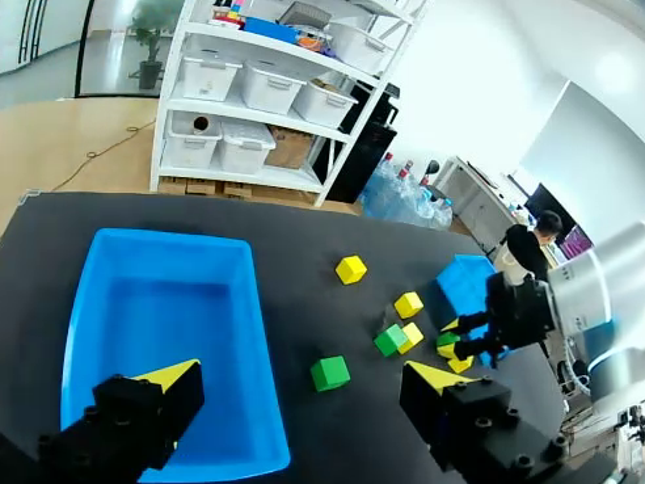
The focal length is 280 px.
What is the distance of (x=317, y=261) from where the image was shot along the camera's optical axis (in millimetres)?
430

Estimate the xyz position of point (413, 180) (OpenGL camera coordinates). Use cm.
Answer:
(71.9, 49.0, -206.0)

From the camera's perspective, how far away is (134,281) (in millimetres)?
262

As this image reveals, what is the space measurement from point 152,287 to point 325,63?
136.6 cm

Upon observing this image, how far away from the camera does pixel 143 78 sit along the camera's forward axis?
199.8 centimetres

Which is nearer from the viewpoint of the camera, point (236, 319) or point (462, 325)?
point (236, 319)

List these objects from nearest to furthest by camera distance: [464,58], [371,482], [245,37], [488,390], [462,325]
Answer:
[488,390] < [371,482] < [462,325] < [245,37] < [464,58]

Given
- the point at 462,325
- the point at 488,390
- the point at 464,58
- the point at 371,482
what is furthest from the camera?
the point at 464,58

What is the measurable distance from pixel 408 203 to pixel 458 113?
135.8cm

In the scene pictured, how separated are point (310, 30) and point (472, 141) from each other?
2.166 m

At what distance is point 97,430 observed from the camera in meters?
0.041

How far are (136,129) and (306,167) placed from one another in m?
1.395

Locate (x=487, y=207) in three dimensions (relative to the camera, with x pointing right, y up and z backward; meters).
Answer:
(1.834, 0.409, -2.673)

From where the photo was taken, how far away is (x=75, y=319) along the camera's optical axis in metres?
0.146

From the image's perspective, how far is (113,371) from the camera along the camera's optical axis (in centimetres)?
18.5

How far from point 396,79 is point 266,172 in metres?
1.342

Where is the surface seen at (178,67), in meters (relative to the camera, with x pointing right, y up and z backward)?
(-0.701, 0.914, -1.064)

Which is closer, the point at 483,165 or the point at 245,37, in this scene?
the point at 245,37

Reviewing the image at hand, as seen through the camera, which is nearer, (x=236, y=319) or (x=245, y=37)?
(x=236, y=319)

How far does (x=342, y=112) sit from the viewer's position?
148.0 centimetres

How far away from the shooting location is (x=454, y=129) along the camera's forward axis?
2.412 m

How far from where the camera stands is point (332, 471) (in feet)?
0.690
